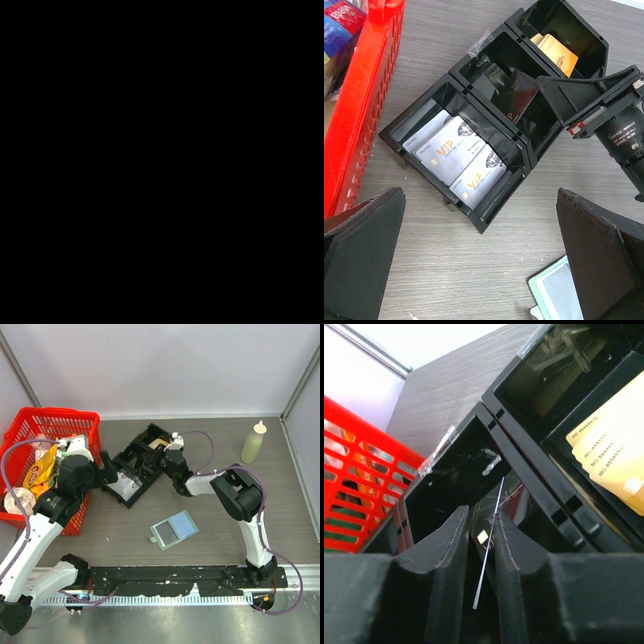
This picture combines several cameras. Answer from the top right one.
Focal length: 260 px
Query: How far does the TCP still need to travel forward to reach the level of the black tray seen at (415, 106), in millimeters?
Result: 175 millimeters
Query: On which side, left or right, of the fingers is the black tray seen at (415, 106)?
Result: left
